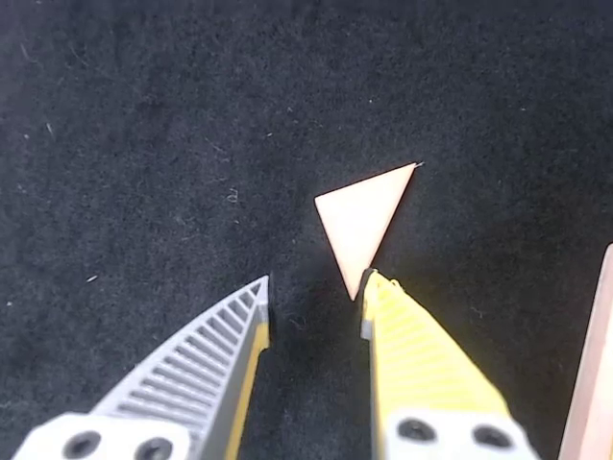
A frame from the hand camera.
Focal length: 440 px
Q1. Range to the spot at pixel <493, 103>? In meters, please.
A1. 0.154 meters

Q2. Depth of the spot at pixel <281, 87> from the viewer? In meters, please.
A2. 0.153 meters

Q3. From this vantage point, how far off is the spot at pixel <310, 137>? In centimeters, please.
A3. 15.2 centimeters

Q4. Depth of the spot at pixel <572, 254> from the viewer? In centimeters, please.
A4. 15.2 centimeters

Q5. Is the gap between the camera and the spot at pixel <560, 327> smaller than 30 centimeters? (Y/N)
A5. Y

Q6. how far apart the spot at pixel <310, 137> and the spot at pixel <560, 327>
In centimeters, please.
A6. 10.6 centimeters

